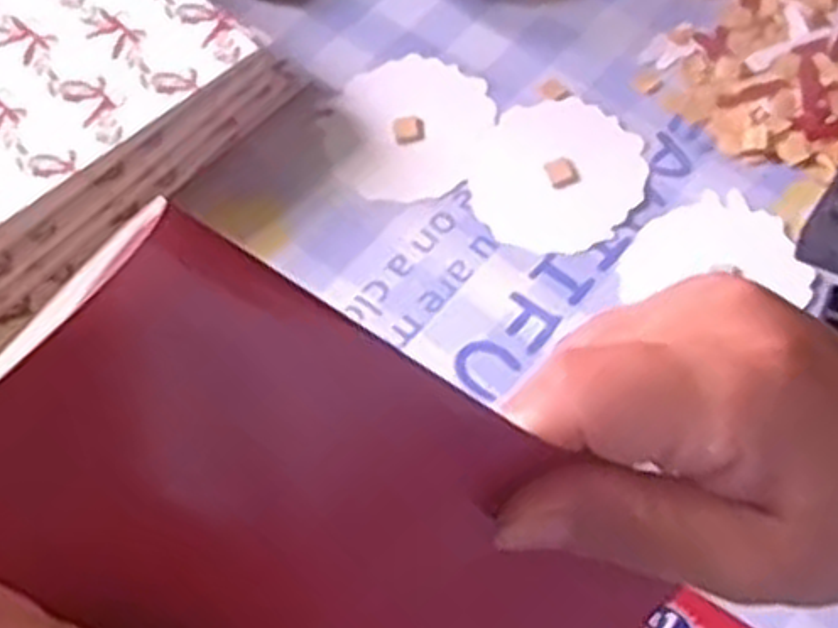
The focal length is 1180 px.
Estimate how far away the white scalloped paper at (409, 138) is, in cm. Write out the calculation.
Opposite edges: (322, 122), (496, 122)
True span ~ 7.2 cm
Apparent span = 496 - 322 = 174 px
Distance from the camera = focal length * true span / apparent span = 1180 * 7.2 / 174 = 48.8 cm
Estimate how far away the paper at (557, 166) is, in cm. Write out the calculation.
Opposite edges: (468, 175), (649, 175)
True span ~ 7.2 cm
Apparent span = 649 - 468 = 181 px
Distance from the camera = focal length * true span / apparent span = 1180 * 7.2 / 181 = 46.9 cm
